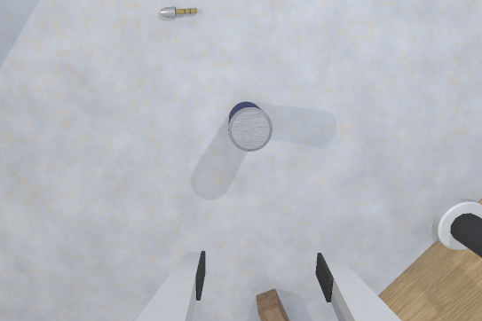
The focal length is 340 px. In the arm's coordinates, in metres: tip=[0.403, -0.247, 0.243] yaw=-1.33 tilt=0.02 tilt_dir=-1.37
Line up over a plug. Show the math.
Plug: pixel (175, 11)
Spot straight below the gripper: (241, 145)
Offset right in the picture ≈ -0.090 m
Offset up in the picture ≈ 0.165 m
Picture right, in the arm's axes = (cos(yaw), sin(yaw)) = (cos(-1.33), sin(-1.33)) = (0.238, -0.971)
Picture up, in the arm's axes = (-sin(yaw), cos(yaw)) = (0.971, 0.238)
Move = offset right × picture right + offset up × picture up = -0.090 × (0.238, -0.971) + 0.165 × (0.971, 0.238) = (0.139, 0.127) m
Goal = tip + move = (0.403, -0.247) + (0.139, 0.127) = (0.542, -0.120) m
Distance to move = √(0.139² + 0.127²) = 0.188 m
Lined up before the move (within 0.02 m)? 0.188 ≥ 0.02, so no
